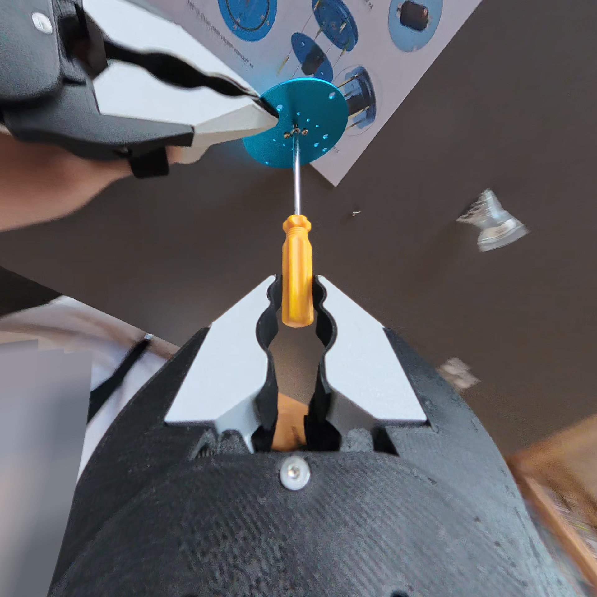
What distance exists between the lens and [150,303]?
0.943 ft

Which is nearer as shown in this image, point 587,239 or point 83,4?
point 83,4

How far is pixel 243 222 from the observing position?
0.25 meters

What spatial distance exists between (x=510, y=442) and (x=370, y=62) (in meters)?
0.77

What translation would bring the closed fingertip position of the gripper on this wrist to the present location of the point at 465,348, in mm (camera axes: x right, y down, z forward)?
(258, 90, 232)

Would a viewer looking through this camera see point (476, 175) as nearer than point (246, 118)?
No

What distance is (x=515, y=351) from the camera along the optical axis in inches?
15.76

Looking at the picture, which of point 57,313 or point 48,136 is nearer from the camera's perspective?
point 48,136

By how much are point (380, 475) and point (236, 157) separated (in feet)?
0.79

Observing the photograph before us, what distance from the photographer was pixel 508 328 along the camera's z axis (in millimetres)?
370

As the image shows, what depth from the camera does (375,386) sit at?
7.2cm

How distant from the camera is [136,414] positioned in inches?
2.57

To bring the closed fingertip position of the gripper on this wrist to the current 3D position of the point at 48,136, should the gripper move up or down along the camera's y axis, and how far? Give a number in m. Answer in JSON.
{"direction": "up", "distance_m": 0.055}

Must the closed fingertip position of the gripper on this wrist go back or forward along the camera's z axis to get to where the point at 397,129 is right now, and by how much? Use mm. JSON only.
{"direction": "forward", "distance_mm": 67}

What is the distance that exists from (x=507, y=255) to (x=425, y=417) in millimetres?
335

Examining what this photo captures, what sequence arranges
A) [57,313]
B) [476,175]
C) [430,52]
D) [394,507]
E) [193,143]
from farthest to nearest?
[57,313] > [476,175] > [430,52] > [193,143] > [394,507]

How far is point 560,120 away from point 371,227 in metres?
0.19

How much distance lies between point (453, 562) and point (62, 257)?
34.2 cm

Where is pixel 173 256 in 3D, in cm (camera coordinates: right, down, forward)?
(-13.0, -4.4, 26.0)

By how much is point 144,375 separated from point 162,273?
11.8cm

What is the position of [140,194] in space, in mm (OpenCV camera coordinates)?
(-143, -94, 225)

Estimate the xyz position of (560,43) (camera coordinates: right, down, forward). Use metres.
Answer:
(0.208, -0.203, 0.199)

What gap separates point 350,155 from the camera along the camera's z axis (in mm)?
227

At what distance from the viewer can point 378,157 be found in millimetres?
231

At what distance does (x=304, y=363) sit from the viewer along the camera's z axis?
0.37 metres

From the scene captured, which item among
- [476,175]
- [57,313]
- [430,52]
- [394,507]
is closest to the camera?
[394,507]

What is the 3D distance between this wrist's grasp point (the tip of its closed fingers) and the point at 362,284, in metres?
0.17
